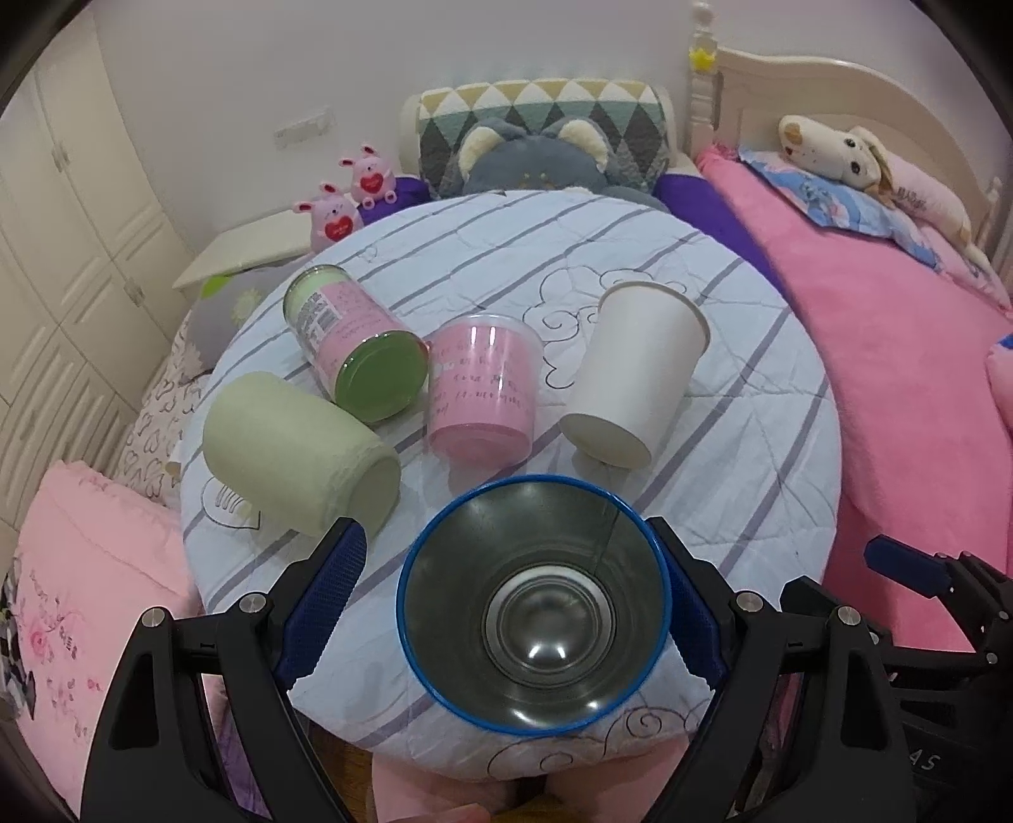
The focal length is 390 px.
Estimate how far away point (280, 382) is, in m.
0.204
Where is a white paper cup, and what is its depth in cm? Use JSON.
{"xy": [649, 341], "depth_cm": 18.6}
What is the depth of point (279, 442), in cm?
17.1
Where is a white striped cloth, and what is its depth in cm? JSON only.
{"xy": [744, 478], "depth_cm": 19.3}
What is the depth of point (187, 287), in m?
1.117
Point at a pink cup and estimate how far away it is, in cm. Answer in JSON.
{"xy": [483, 358], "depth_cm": 20.1}
